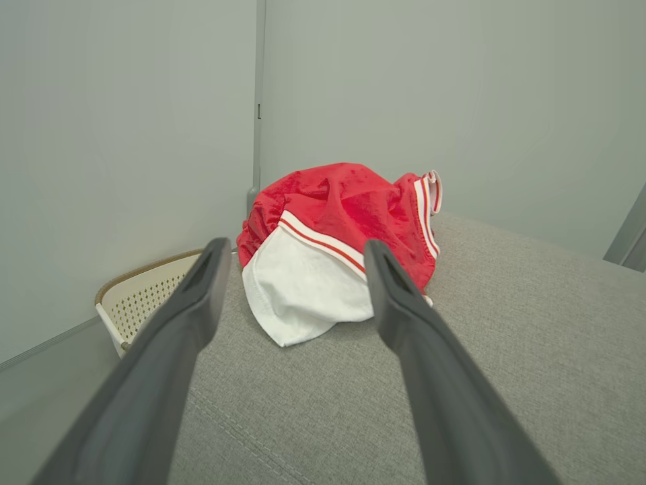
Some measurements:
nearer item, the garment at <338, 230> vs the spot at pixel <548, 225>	The garment at <338, 230>
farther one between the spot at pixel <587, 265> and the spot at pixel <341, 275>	The spot at pixel <587, 265>
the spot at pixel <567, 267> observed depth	42.0 cm
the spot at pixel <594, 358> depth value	29.5 cm
